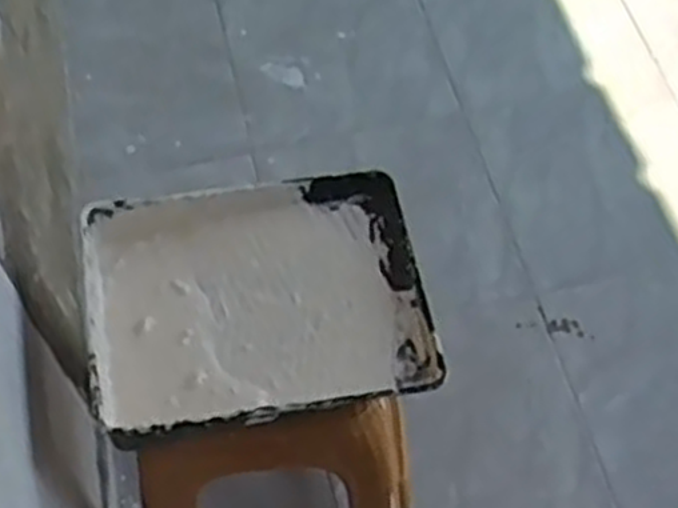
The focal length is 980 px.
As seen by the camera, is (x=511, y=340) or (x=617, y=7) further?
(x=617, y=7)

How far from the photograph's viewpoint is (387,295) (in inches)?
41.32

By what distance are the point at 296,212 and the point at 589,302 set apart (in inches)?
25.01

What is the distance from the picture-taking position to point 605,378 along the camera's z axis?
1492 millimetres

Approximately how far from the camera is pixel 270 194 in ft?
3.617

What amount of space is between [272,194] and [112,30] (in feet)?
2.925

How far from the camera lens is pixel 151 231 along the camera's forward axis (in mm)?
1072

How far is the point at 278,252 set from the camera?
3.562 feet

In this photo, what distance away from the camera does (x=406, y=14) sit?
6.206 feet

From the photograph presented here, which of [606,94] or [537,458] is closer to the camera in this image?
[537,458]

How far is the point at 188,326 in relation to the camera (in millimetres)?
1049

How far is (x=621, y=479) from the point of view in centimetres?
139.2

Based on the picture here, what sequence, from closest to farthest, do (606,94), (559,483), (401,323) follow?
1. (401,323)
2. (559,483)
3. (606,94)

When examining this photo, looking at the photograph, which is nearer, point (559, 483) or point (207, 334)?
point (207, 334)

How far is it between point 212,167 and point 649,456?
33.26 inches

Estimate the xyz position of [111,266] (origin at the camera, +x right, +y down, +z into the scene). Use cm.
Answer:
(-25.2, 1.3, 108.7)

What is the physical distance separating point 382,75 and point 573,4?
40.3 cm

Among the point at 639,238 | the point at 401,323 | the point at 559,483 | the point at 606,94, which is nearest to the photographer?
the point at 401,323

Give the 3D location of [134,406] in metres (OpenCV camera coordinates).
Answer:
(-0.208, 0.154, 0.995)

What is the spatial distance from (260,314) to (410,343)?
166mm

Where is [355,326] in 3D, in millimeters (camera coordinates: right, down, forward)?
(18, 76, 1041)

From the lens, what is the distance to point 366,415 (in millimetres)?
1054

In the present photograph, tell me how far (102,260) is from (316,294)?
9.46 inches
